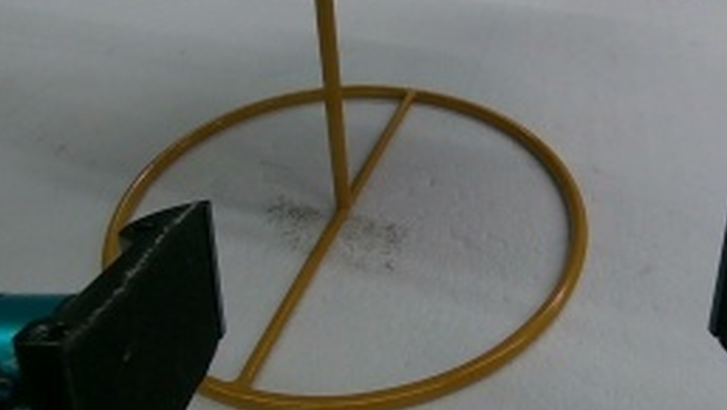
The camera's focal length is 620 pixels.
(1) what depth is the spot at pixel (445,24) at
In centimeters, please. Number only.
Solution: 32.3
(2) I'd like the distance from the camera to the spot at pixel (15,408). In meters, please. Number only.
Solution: 0.066
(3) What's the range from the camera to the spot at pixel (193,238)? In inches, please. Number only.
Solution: 3.6
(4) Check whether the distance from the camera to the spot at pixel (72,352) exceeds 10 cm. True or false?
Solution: False.
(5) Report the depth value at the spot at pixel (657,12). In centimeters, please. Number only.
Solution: 32.3
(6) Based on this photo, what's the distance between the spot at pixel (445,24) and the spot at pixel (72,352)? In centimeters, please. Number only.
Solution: 29.2
